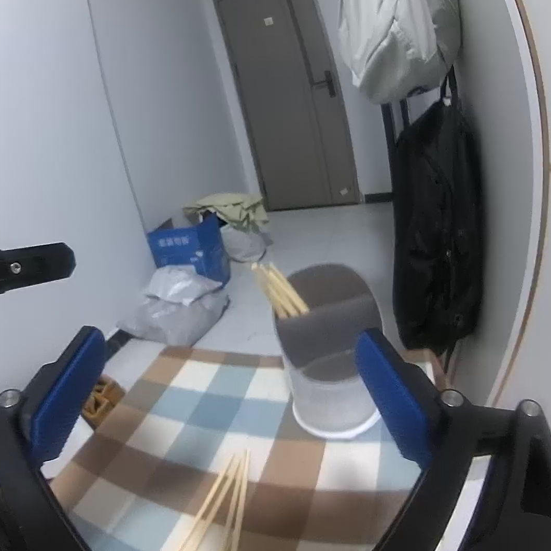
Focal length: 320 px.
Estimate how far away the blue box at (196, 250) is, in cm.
160.5
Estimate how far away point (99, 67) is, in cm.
128.0
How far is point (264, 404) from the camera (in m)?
0.385
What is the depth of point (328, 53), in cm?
209.5
